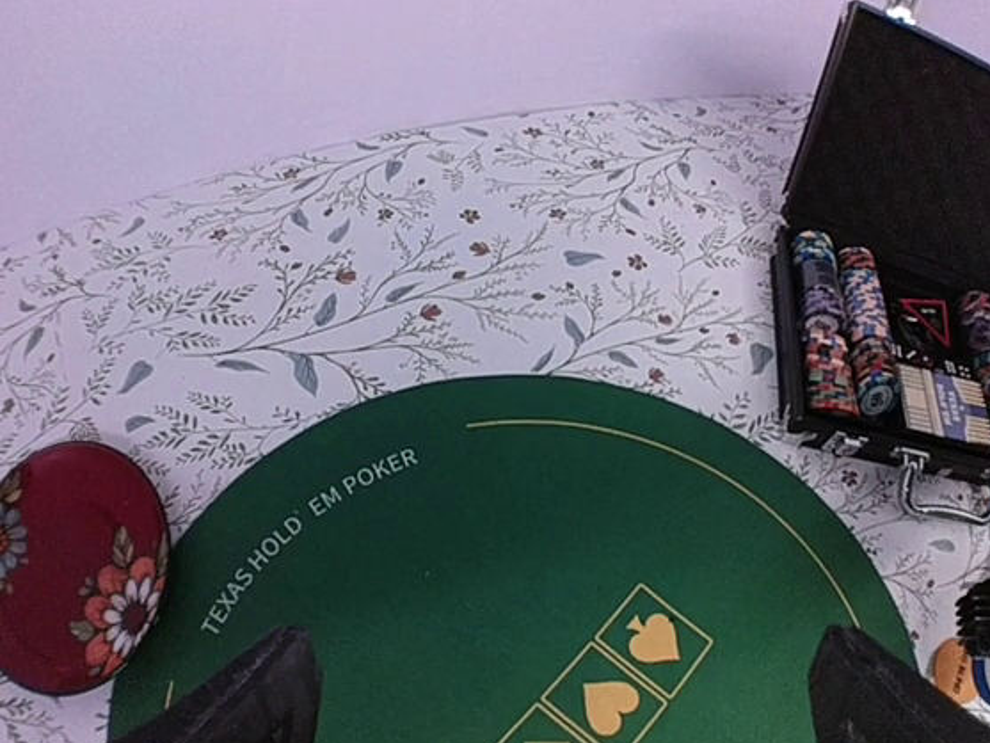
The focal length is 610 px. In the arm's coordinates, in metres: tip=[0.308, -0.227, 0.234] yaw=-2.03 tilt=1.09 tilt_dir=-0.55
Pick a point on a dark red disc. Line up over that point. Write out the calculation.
Dark red disc: pixel (84, 534)
Going straight down, the gripper lands at: (490, 722)
Offset right in the image ≈ -0.254 m
Offset up in the image ≈ 0.066 m
Image right, in the arm's axes = (cos(yaw), sin(yaw)) = (cos(-2.03), sin(-2.03)) = (-0.443, -0.896)
Image up, in the arm's axes = (-sin(yaw), cos(yaw)) = (0.896, -0.443)
Move = offset right × image right + offset up × image up = -0.254 × (-0.443, -0.896) + 0.066 × (0.896, -0.443) = (0.172, 0.198) m
New position = tip + move = (0.308, -0.227) + (0.172, 0.198) = (0.480, -0.029) m
Distance to move = √(0.172² + 0.198²) = 0.262 m
Lined up to begin with (within 0.02 m)? 0.262 ≥ 0.02, so no
